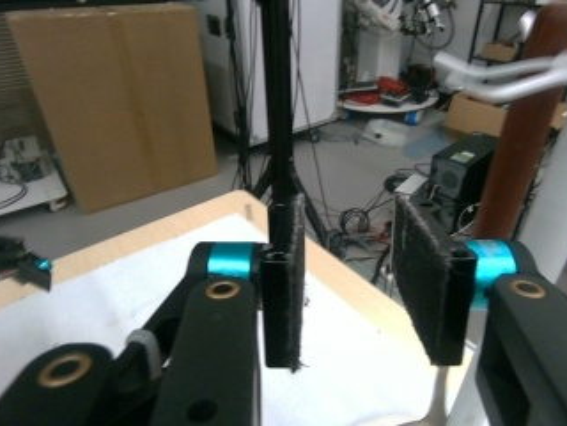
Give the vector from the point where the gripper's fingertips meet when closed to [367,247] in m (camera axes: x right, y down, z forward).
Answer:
(0.356, 0.146, 1.565)

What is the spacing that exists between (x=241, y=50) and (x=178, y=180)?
0.796 metres

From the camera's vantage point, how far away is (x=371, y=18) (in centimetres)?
272.6

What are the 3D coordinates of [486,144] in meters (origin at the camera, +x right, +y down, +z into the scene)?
(0.921, -0.310, 1.680)

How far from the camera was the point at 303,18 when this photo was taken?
2252 mm

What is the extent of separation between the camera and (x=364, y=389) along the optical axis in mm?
464

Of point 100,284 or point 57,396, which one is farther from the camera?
point 100,284

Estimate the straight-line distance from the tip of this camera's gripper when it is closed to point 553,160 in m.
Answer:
0.087

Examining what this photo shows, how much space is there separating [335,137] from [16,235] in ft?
6.269

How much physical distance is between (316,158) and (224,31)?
0.893 metres

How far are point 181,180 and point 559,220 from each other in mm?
2125

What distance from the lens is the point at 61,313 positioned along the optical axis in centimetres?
59.9

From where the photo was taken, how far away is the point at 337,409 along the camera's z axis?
0.448 meters

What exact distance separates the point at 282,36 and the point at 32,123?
5.811ft

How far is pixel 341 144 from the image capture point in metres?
2.585

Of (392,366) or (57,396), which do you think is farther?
(392,366)

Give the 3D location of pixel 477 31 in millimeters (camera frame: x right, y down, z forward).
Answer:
(1492, -1398, 2840)

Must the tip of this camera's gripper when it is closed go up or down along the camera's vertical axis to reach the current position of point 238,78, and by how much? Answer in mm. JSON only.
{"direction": "up", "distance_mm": 472}

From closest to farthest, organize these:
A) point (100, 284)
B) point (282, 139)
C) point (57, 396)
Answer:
point (57, 396), point (100, 284), point (282, 139)

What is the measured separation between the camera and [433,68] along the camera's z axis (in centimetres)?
319.2

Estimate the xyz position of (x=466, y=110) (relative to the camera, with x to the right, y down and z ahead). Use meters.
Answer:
(1.202, -0.668, 2.435)

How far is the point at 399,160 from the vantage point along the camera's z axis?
2.359m

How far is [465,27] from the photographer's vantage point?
9.509 ft

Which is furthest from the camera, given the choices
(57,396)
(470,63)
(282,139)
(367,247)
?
(470,63)

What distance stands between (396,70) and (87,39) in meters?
2.276

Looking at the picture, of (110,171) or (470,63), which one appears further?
(470,63)

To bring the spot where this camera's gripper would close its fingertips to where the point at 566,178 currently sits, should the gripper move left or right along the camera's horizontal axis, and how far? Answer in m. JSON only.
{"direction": "right", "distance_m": 0.082}
